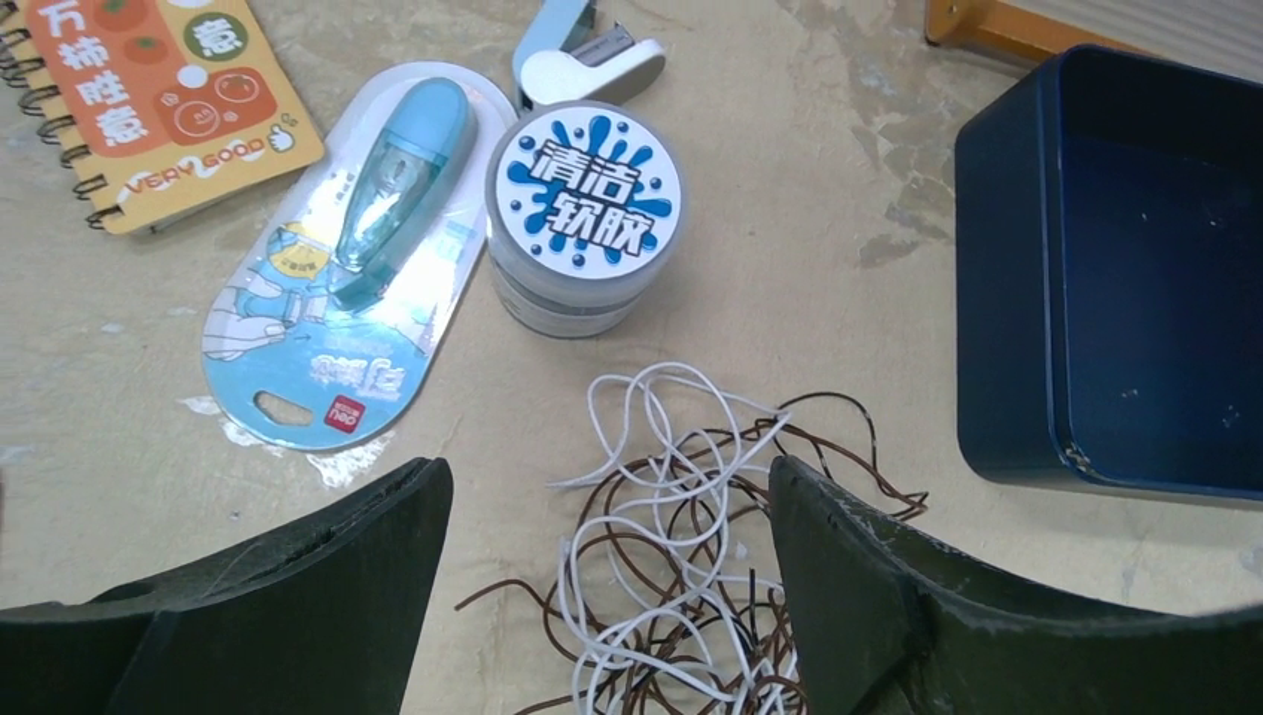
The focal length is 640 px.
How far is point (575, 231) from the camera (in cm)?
19.7
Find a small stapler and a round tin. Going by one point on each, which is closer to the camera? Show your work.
Small stapler: pixel (602, 70), depth ≈ 25.6 cm
Round tin: pixel (586, 192), depth ≈ 20.1 cm
Depths: 20.1 < 25.6
Closer to the camera: round tin
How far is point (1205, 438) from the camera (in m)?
0.312
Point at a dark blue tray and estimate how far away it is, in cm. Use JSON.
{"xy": [1111, 155], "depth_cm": 33.3}
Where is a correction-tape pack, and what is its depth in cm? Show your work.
Location: (340, 297)
Edges: (255, 434), (495, 85)
Apparent size = √((495 - 255)² + (434 - 85)²) = 424 px
Physical size ≈ 16.8 cm
Depth = focal length × physical size / apparent size = 640 × 16.8 / 424 = 25.4 cm
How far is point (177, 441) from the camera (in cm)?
22.8
